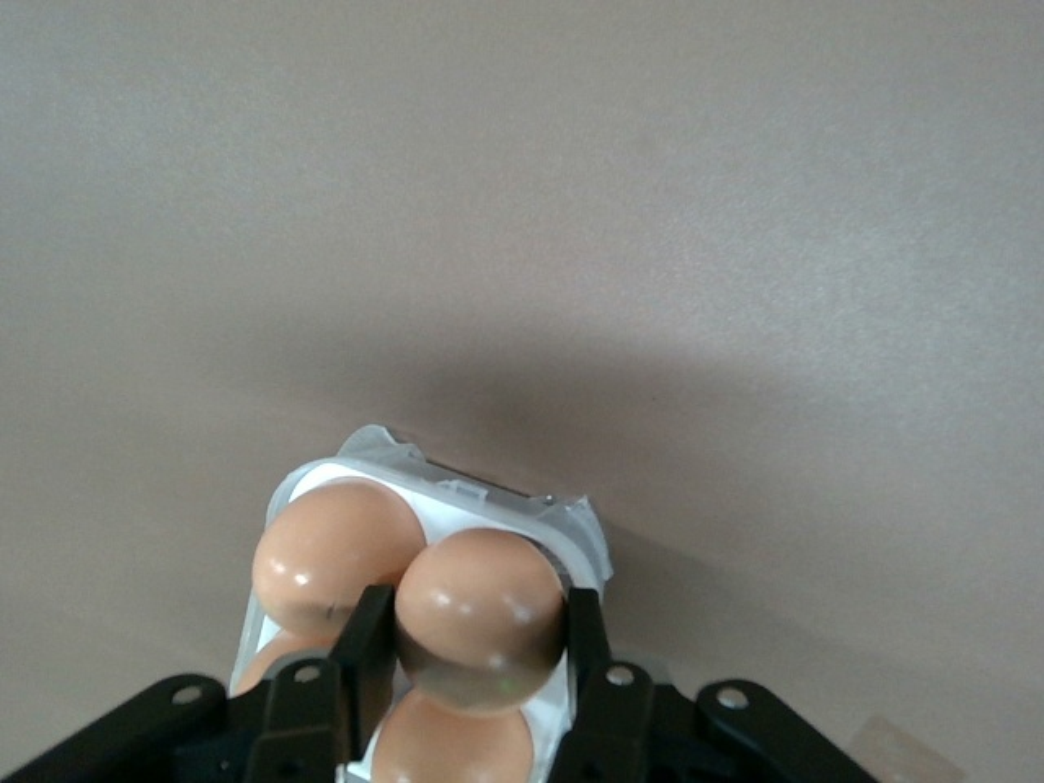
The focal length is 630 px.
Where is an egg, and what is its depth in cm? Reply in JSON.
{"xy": [349, 537], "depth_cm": 15.8}
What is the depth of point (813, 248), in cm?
17.9
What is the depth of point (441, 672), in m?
0.138
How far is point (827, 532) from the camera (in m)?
0.185
